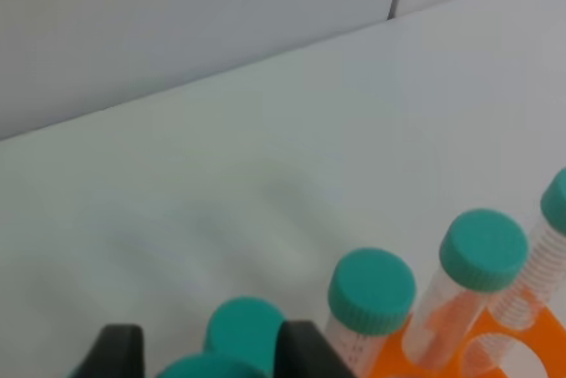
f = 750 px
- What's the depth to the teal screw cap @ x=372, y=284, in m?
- 0.16 m
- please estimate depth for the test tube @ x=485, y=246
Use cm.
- 17 cm
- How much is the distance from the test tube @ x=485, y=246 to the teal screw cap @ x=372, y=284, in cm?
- 3 cm
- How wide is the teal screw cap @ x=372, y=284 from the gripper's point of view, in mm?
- 17 mm
